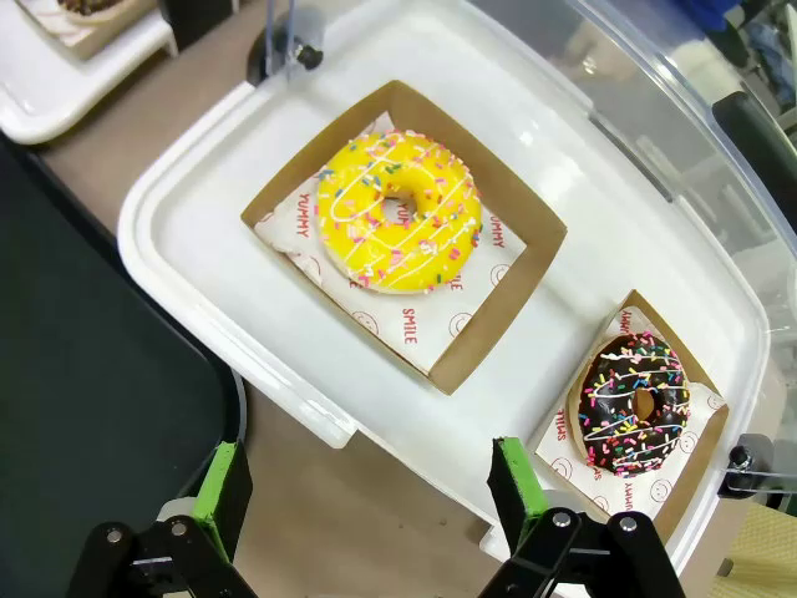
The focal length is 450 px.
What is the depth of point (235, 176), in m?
0.248
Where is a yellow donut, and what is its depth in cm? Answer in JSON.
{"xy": [414, 256], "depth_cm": 22.8}
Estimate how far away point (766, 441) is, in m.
0.253
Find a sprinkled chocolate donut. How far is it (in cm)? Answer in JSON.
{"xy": [629, 442], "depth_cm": 23.8}
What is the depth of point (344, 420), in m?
0.222
